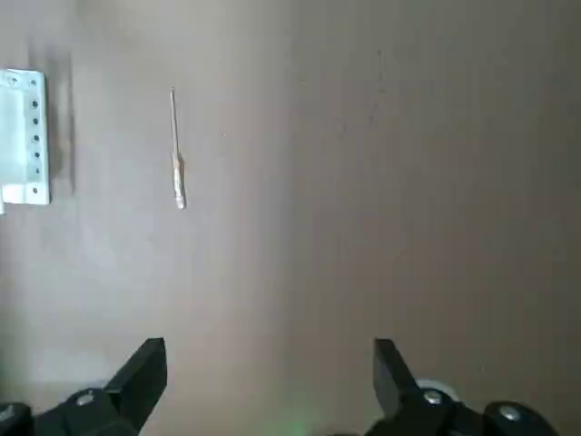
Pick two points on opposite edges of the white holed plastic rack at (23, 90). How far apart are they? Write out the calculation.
Real span ≈ 22.0 cm
Opposite edges: (24, 70), (24, 203)
Span in the image = 203 - 70 = 133 px
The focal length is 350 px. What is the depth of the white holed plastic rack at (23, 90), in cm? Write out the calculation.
Depth = focal length * real span / span in the image = 350 * 22.0 / 133 = 57.9 cm
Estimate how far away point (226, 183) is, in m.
0.586
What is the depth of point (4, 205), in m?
0.622
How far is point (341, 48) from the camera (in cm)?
53.3
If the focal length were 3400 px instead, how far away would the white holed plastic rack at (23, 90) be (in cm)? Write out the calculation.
Depth = focal length * real span / span in the image = 3400 * 22.0 / 133 = 562.4 cm
